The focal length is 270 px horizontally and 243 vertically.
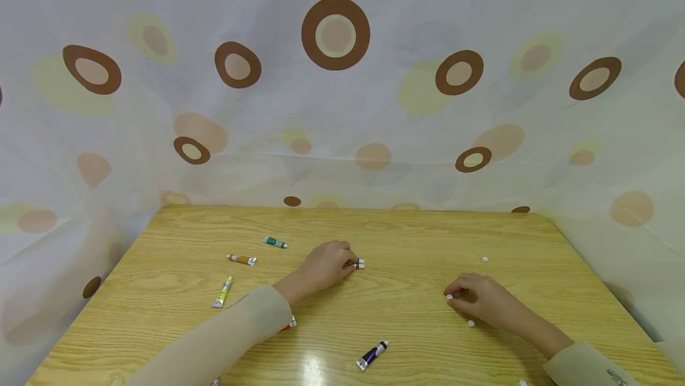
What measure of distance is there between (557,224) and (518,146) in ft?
0.860

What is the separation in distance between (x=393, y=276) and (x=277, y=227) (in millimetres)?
291

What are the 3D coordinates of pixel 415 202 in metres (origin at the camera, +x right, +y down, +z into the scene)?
(0.200, 0.024, 0.667)

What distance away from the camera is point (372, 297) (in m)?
0.502

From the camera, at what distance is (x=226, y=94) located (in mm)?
452

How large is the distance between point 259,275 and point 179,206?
0.326m

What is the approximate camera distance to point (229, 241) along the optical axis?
0.597 m

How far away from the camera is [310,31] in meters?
0.389

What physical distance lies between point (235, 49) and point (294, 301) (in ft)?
1.458

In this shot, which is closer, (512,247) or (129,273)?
(129,273)

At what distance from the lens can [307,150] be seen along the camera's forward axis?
54.3 centimetres

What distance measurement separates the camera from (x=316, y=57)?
414 mm

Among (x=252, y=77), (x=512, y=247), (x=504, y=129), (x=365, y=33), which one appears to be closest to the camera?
(x=365, y=33)

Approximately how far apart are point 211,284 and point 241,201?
0.238 meters

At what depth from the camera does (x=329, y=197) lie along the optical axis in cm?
66.5

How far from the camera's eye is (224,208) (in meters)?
0.685

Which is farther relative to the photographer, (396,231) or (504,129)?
(396,231)

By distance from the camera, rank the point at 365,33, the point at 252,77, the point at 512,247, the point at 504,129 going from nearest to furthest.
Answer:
the point at 365,33 < the point at 252,77 < the point at 504,129 < the point at 512,247

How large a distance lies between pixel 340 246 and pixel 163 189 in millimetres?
461

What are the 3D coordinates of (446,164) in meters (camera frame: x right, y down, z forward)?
(0.237, -0.071, 0.567)

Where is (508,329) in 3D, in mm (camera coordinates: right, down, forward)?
(256, 222, 394)

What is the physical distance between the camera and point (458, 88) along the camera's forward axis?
0.445 meters

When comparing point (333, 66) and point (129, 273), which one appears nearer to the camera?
point (333, 66)
